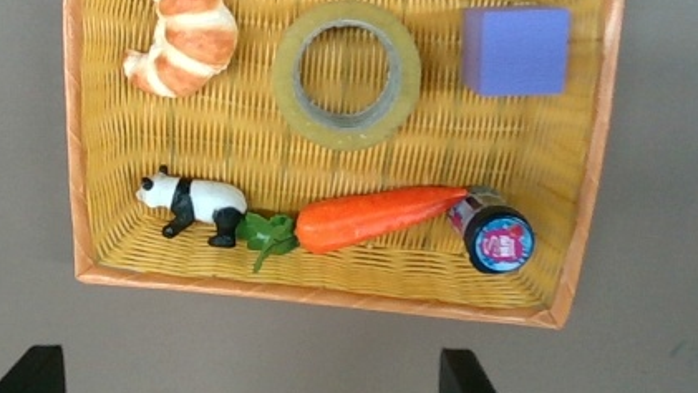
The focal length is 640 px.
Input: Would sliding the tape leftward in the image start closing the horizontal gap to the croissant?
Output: yes
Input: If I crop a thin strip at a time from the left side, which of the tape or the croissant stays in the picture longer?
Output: the tape
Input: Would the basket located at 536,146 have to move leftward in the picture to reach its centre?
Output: yes
